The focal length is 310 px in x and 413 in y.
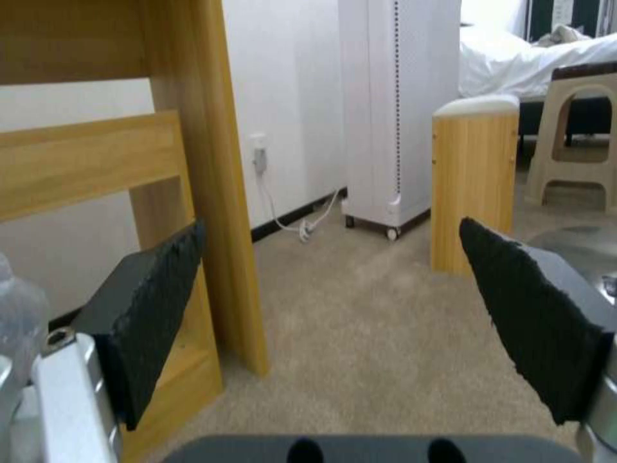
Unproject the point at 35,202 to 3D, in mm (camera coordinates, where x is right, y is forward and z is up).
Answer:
(-407, 462, 31)

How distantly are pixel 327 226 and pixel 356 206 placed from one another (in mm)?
207

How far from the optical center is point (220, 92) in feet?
2.06

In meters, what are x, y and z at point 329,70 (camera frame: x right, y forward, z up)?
(0.120, 1.859, 0.716)

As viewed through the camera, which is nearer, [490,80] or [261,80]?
[261,80]

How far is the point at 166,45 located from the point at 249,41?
79.9 cm

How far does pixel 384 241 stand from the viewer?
1.39 meters

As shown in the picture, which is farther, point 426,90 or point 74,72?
point 426,90

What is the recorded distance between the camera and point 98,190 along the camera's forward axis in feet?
1.70

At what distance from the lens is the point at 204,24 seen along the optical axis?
1.993 ft

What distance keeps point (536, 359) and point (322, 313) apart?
91.4 centimetres

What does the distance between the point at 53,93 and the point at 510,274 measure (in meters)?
1.30

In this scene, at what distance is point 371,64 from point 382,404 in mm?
999

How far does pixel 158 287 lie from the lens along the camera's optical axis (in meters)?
0.09

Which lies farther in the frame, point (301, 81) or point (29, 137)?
point (301, 81)

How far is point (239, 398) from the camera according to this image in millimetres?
725

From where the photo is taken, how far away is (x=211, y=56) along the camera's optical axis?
2.023ft

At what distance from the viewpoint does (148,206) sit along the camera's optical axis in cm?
80.2

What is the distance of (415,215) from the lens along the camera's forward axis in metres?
1.44

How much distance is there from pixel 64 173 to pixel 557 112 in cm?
190.2

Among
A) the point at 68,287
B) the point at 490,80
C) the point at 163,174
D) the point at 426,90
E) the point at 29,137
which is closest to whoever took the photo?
the point at 29,137

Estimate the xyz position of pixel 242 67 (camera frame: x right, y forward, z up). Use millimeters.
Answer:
(-311, 1460, 572)

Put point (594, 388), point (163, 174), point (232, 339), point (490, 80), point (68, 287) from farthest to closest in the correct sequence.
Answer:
1. point (490, 80)
2. point (68, 287)
3. point (232, 339)
4. point (163, 174)
5. point (594, 388)
